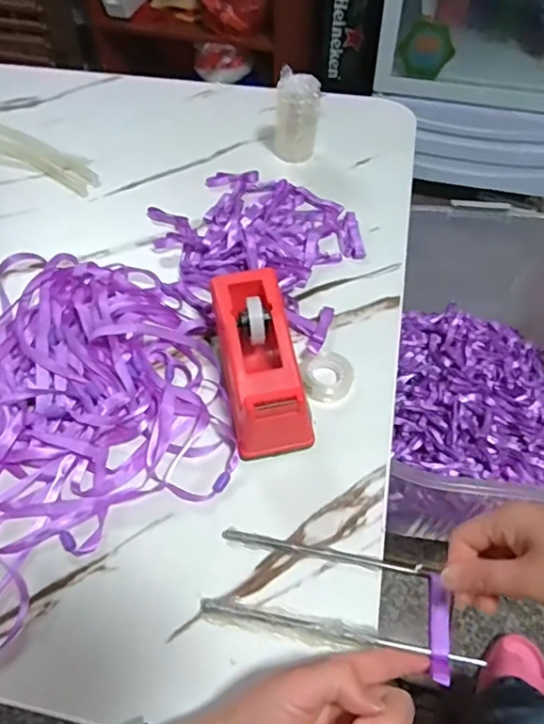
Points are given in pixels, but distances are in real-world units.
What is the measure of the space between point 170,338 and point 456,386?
1.645 feet

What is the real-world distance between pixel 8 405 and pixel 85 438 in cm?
7.4

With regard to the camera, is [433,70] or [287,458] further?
[433,70]

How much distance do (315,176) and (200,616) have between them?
1.728 ft

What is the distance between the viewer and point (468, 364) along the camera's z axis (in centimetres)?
84.6

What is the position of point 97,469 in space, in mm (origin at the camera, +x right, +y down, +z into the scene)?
(-138, 85, 418)

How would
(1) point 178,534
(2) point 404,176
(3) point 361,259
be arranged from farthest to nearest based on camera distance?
(2) point 404,176 → (3) point 361,259 → (1) point 178,534

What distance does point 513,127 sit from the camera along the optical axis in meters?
1.543

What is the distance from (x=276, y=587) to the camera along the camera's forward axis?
0.366 meters

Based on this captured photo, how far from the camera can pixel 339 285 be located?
0.547 m

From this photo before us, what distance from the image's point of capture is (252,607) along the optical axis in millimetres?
356

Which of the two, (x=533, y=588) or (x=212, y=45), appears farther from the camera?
(x=212, y=45)

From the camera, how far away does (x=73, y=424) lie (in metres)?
0.422

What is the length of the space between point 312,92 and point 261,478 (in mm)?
452

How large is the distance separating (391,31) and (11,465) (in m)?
1.560

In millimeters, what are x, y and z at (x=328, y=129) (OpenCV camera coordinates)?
(77, -322, 727)

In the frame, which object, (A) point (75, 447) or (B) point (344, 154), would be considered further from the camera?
(B) point (344, 154)

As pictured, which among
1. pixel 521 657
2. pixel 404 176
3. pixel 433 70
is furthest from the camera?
pixel 433 70

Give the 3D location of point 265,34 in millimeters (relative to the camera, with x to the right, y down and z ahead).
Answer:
(-18, -953, 1530)

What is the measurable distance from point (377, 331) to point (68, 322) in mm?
291

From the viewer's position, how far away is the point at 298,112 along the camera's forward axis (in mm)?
629

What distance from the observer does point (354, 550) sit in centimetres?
38.2

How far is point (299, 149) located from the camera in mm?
664
